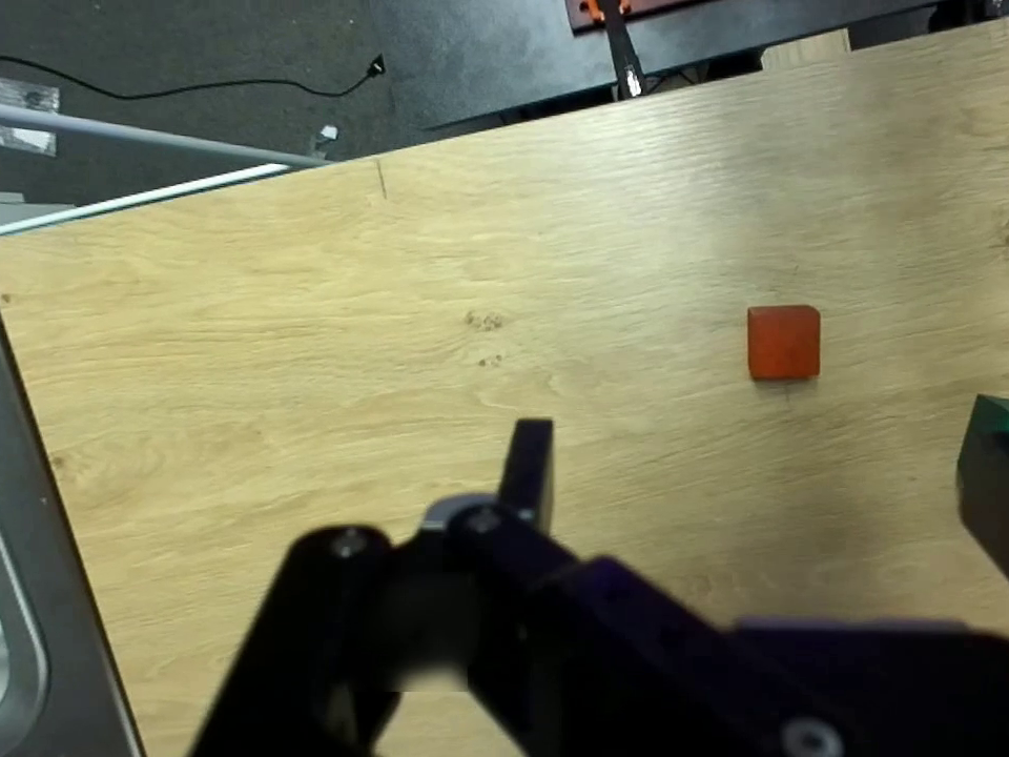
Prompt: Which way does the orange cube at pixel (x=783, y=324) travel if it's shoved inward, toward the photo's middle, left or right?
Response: Left

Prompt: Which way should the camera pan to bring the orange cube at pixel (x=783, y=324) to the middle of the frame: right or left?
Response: Right

